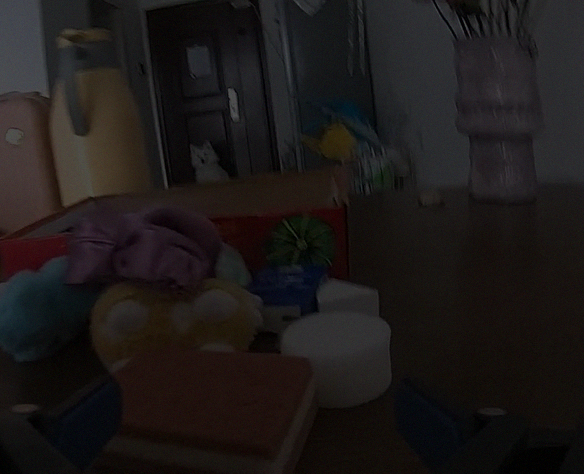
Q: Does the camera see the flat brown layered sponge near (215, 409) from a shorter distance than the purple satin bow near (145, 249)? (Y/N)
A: Y
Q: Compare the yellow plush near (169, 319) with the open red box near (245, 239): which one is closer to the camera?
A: The yellow plush
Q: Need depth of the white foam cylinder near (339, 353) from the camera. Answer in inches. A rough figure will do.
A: Approximately 9 inches
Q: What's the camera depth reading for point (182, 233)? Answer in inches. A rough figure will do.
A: Approximately 12 inches
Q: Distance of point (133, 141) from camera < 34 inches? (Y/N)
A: Y
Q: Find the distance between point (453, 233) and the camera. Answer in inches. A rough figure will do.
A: Approximately 21 inches
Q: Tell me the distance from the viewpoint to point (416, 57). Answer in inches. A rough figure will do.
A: Approximately 73 inches
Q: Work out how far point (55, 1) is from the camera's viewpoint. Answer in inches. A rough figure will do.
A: Approximately 105 inches
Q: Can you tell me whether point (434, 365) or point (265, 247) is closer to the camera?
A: Point (434, 365)
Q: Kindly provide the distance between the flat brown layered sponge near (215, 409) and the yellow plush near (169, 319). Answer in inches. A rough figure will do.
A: Approximately 3 inches
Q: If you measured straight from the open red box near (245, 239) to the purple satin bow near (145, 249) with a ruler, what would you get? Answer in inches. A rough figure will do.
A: Approximately 5 inches
